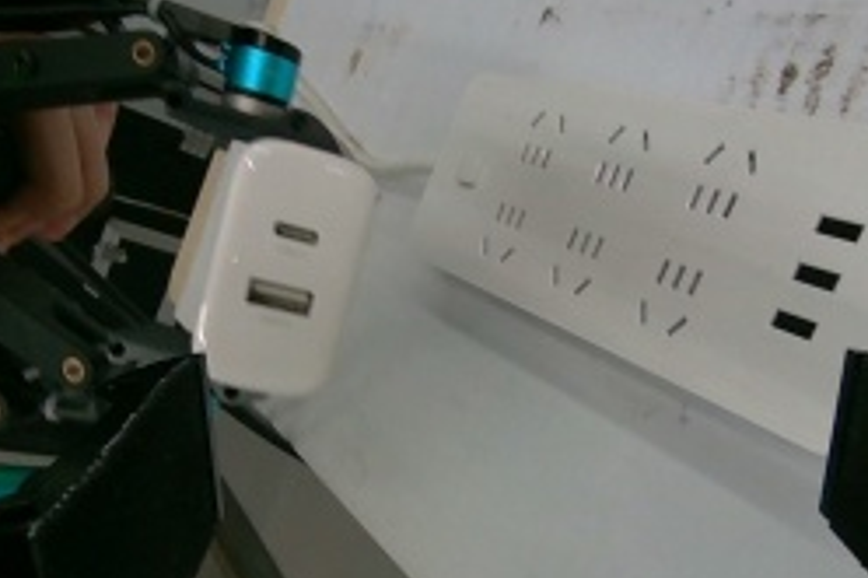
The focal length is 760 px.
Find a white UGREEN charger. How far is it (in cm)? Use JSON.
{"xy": [264, 296], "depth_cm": 14.2}
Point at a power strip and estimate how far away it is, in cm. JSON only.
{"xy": [743, 243], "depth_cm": 22.2}
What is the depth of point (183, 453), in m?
0.091
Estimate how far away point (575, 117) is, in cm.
28.4
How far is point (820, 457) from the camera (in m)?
0.220
